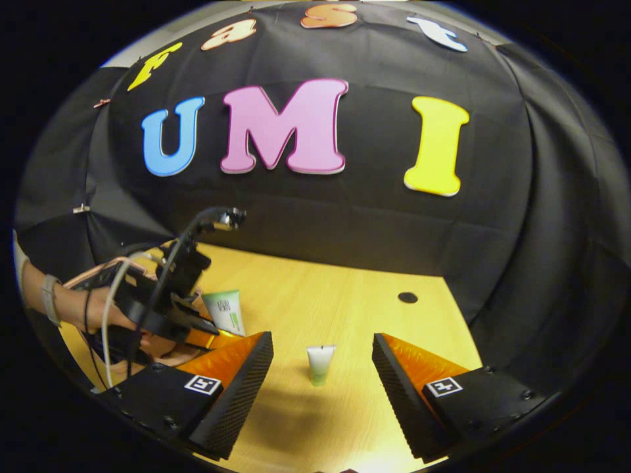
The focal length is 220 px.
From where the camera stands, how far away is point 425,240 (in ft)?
1.740

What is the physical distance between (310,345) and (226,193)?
525 mm

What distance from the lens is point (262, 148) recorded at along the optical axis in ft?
1.639

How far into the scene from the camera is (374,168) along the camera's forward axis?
0.477 meters

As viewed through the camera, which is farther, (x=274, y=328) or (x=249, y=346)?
(x=274, y=328)

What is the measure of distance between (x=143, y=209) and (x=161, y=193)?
0.671 feet

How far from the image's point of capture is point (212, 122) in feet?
1.595

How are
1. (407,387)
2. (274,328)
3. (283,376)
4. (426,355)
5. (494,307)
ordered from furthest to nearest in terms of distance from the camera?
(494,307) > (274,328) > (283,376) > (426,355) > (407,387)

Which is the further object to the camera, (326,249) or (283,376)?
(326,249)

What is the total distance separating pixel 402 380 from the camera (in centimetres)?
7.4

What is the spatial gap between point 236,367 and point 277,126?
55.6 centimetres

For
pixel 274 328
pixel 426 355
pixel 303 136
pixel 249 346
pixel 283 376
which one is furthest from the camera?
pixel 303 136

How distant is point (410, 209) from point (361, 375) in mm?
447

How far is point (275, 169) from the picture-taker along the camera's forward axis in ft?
1.721

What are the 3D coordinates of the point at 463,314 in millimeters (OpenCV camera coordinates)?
(574, 340, 612)

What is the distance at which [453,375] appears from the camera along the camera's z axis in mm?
65

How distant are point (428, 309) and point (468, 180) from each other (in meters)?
0.396

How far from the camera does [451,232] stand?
0.501 m

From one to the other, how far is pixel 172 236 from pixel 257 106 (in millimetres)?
714

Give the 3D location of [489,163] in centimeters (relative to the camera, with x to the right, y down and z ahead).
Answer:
(47.7, -23.5, 39.7)

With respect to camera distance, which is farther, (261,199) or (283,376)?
(261,199)

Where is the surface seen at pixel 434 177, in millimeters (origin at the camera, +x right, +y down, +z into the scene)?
(301, -172, 453)

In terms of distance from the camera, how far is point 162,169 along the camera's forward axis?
22.45 inches
